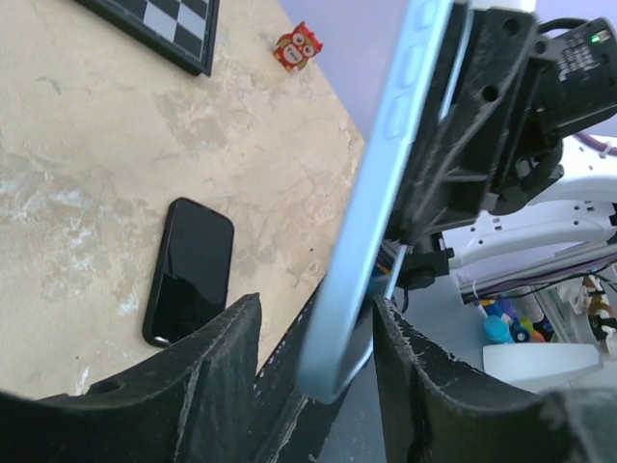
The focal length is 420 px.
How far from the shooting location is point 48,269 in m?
0.330

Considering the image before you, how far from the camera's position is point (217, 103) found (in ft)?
1.743

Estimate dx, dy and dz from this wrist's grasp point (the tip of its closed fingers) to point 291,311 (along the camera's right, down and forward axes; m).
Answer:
(-0.022, 0.070, 0.353)

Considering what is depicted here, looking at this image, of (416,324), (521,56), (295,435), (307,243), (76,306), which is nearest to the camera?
(521,56)

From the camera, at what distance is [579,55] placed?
0.238m

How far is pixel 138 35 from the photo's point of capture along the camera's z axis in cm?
46.2

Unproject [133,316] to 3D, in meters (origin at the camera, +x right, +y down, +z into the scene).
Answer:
(-0.149, 0.073, 0.364)

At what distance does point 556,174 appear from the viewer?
0.326 meters

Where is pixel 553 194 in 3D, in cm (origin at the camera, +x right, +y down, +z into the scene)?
(22.8, -3.4, 36.7)

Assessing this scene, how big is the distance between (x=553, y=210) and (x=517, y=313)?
58.9 centimetres

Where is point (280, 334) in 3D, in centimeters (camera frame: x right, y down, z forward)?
(-3.2, 11.7, 47.5)

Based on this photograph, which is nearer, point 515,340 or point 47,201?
point 47,201

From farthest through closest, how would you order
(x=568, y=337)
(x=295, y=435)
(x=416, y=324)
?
1. (x=568, y=337)
2. (x=416, y=324)
3. (x=295, y=435)

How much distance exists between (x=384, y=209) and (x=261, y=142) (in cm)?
46.6

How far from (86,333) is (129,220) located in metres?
0.108

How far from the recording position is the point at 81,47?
418mm

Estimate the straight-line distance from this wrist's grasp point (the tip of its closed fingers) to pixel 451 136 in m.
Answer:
0.089

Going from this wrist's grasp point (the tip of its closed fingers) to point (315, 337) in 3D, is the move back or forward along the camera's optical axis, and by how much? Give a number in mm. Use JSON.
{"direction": "back", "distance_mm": 23}

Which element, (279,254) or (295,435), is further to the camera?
(279,254)

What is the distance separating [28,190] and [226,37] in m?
0.361

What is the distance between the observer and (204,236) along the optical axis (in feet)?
1.423

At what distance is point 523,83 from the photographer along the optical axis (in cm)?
19.9

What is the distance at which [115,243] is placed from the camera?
0.375 meters

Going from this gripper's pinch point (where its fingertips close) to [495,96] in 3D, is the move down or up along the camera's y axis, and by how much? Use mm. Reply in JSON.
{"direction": "up", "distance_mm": 85}

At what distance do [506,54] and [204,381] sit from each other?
178 millimetres

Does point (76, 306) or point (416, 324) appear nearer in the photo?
point (76, 306)

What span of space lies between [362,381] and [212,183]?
313 millimetres
